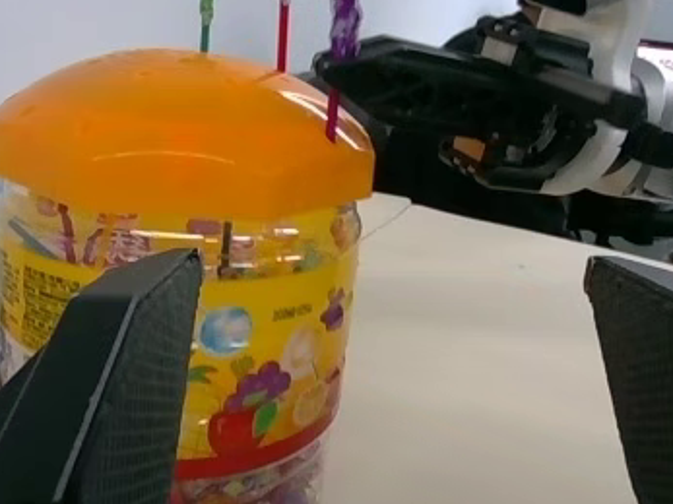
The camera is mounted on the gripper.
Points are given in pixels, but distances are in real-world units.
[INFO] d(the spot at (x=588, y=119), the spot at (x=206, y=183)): 148 mm
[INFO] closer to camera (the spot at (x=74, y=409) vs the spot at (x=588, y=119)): The spot at (x=74, y=409)
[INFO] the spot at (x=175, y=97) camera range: 253 mm
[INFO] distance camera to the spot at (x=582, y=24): 308 mm
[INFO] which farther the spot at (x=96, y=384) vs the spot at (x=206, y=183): The spot at (x=206, y=183)
